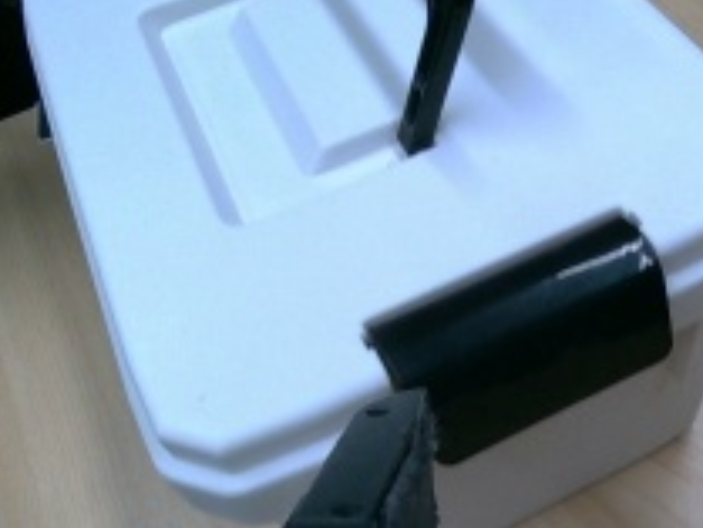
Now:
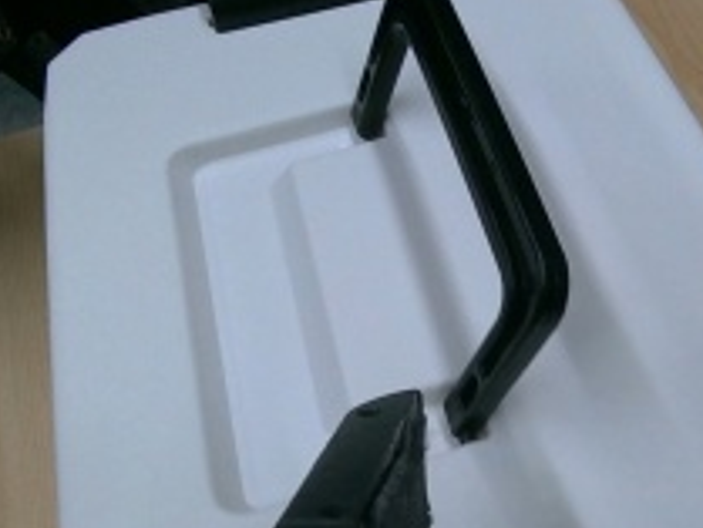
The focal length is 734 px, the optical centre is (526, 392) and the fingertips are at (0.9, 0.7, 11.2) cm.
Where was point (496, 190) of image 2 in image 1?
out of view
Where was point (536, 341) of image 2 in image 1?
[457, 27]
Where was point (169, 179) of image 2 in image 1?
[143, 32]
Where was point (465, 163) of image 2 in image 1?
out of view
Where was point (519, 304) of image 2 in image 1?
[439, 4]
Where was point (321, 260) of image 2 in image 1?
[281, 63]
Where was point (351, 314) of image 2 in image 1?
[314, 93]
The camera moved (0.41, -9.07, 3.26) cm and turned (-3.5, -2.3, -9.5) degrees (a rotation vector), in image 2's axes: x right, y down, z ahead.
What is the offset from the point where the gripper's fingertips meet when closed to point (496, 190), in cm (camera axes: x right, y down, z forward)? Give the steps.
In image 1: out of view, so can't triangulate
Estimated depth: about 14.3 cm
Right of the camera = (x - centre x) * depth / focal length = (496 - 526) * 14.3 / 734 = -0.6 cm
Down from the camera = (y - centre y) * depth / focal length = (190 - 392) * 14.3 / 734 = -3.9 cm
Offset = (right, down, depth) - fingertips = (-0.6, -3.9, 14.3) - (0.9, 0.7, 11.2) = (-1.5, -4.6, 3.1) cm
If I closed now, would that point be between the fingertips? no
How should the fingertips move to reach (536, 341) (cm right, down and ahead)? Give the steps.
In image 1: (457, 27)
Lens distortion: small
Corrected for the turn = (457, 27) rotated by (3.5, 2.3, 9.5) degrees = (552, -34)
Shift in y = -34 - 341 = -375 px
Pixels from centre = -34 - 392 = -426 px
Depth = (focal length * move down - pixels from centre * move ahead) / shift = (734 * (-9.07) - (-426) * 3.26) / (-375) = (-6657.38 - (-1388.76)) / (-375) = -5268.62 / (-375) = 14.0 cm
Right of the camera = (x - centre x) * depth / focal length = (536 - 526) * 14.0 / 734 = 0.2 cm
Down from the camera = (y - centre y) * depth / focal length = (341 - 392) * 14.0 / 734 = -1.0 cm
Offset = (right, down, depth) - fingertips = (0.2, -1.0, 14.0) - (0.9, 0.7, 11.2) = (-0.7, -1.7, 2.8) cm
If I closed now, would that point be between the fingertips? no
